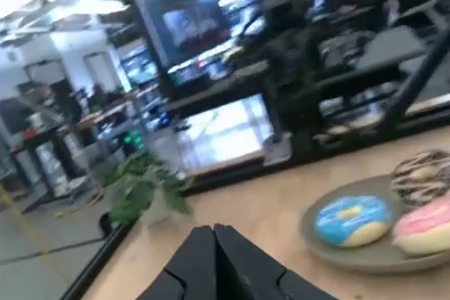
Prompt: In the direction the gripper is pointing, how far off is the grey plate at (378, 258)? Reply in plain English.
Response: Only counting the approach direction, the grey plate at (378, 258) is forward of the fingertip plane by 9.0in.

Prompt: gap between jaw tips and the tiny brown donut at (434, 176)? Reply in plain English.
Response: The tiny brown donut at (434, 176) lies roughly 16.4in from the fingertips.

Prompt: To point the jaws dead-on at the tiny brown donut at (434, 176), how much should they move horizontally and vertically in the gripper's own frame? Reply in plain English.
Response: Aligning the claw with the tiny brown donut at (434, 176) in the tool frame takes 11.1in right and 3.6in down.

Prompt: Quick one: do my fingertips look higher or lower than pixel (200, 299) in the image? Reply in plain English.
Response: The fingertips are higher in the image.

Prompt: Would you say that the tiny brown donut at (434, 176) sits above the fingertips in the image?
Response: Yes.

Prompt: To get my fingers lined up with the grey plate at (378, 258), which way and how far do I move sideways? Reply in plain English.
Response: The side-to-side move that centers the gripper on the grey plate at (378, 258) is 7.9in right.

